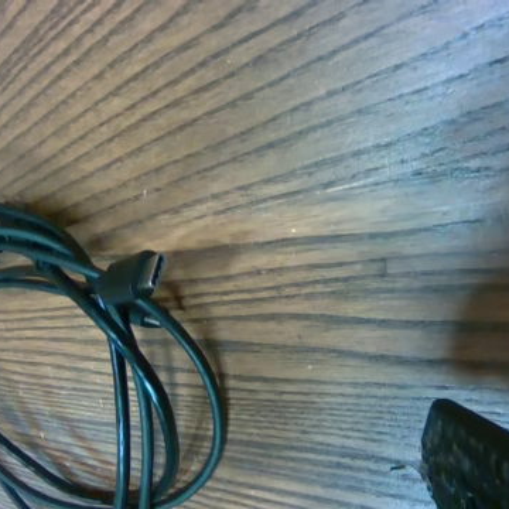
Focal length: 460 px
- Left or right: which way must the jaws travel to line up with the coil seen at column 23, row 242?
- I'm going with left.
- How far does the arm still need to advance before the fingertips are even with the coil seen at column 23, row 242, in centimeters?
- Something like 8.7 centimeters.
